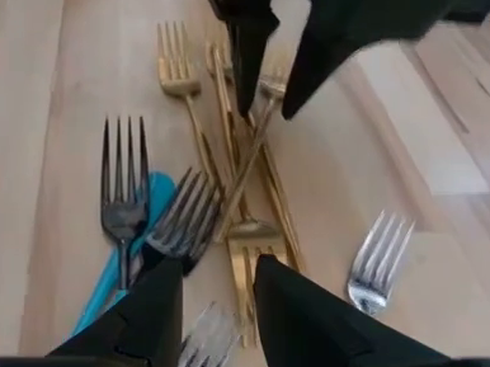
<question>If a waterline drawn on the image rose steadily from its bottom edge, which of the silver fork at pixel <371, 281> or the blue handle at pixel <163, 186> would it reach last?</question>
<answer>the blue handle</answer>
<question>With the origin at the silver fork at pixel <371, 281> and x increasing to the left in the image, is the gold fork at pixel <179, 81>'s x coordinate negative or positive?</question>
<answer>positive</answer>
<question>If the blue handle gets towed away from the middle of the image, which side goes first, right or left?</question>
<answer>left</answer>
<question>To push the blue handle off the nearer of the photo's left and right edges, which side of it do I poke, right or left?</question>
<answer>right</answer>
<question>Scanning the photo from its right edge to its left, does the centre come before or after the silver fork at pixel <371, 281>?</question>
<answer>after</answer>
